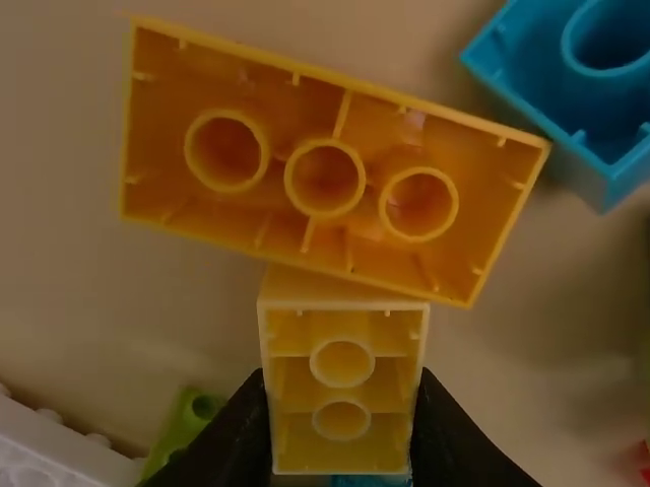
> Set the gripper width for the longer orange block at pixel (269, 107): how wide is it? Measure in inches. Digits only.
1.2
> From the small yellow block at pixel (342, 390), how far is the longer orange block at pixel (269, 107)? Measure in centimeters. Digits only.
5.8
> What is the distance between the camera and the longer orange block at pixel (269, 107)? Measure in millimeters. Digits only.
67
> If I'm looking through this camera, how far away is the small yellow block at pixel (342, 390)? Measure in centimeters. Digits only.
8.4
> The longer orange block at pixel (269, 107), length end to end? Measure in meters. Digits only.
0.064
